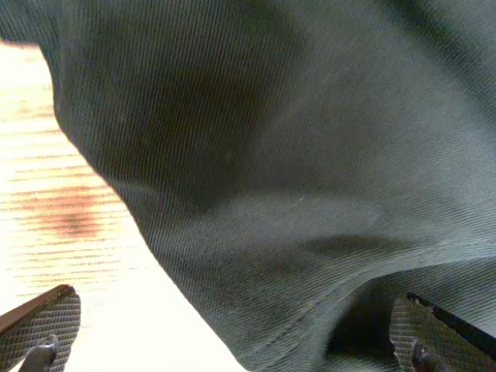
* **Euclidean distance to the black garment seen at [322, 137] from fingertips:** 5.7 cm
